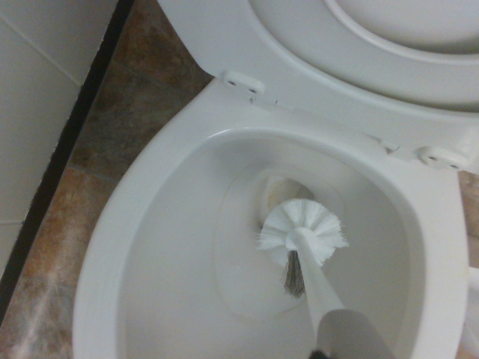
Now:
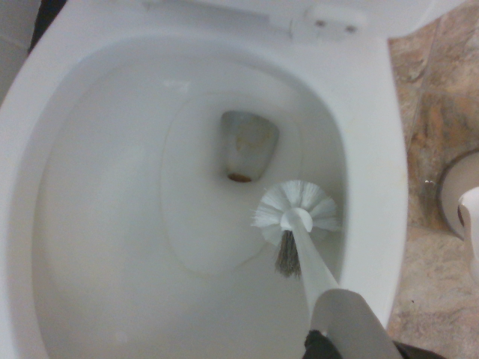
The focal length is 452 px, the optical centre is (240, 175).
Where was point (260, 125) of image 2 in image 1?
[291, 187]
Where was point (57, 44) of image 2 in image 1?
[196, 120]
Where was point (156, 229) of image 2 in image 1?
[204, 271]
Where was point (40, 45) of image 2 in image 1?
[180, 118]
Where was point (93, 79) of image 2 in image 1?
[212, 150]
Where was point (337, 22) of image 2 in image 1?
[444, 159]
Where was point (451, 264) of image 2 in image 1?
hidden
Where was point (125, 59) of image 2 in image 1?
[244, 139]
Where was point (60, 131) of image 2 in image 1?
[173, 187]
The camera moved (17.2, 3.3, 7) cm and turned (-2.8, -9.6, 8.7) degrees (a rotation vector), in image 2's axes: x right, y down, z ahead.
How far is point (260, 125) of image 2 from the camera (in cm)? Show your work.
Same point in image 1: (291, 187)
Lens distortion: small
Without the rotation = (291, 187) rotated by (2.8, 9.6, -8.7) degrees = (369, 151)
Disparity in x = 369 - 260 = 109 px
Pixels from centre = 369 - 240 = 129 px
Depth = (focal length * move right - pixels from centre * move ahead) / disparity = (452 * 17.2 - 129 * 7) / 109 = (7774.4 - 903) / 109 = 6871.4 / 109 = 63.0 cm
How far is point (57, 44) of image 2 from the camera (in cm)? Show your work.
Same point in image 1: (196, 120)
Lens distortion: small
Without the rotation = (196, 120) rotated by (2.8, 9.6, -8.7) degrees = (262, 99)
Disparity in x = 262 - 57 = 205 px
Pixels from centre = 262 - 240 = 22 px
Depth = (focal length * move right - pixels from centre * move ahead) / disparity = (452 * 17.2 - 22 * 7) / 205 = (7774.4 - 154) / 205 = 7620.4 / 205 = 37.2 cm
